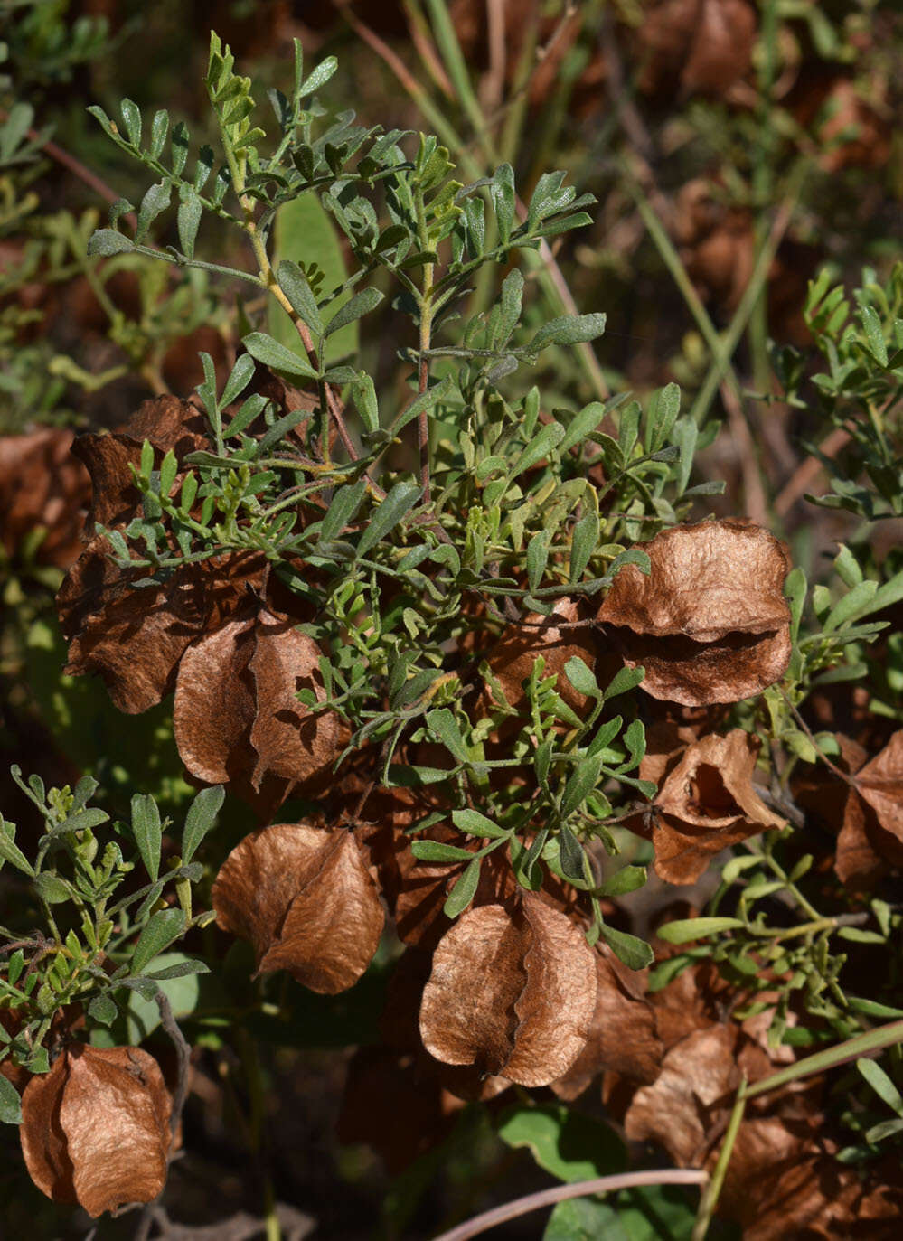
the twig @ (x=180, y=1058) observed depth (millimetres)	207
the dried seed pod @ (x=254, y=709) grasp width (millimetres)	21
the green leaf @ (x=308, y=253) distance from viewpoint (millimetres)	247
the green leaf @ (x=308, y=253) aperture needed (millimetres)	9
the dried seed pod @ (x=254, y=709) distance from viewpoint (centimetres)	19
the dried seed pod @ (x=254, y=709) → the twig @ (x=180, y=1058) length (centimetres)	5
